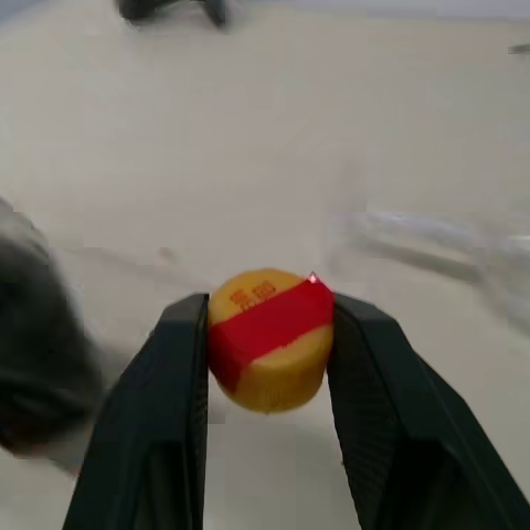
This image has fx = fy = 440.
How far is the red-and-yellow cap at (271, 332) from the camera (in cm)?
9.2
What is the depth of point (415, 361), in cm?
6.9
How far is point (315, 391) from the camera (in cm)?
8.9
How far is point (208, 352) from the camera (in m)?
0.087
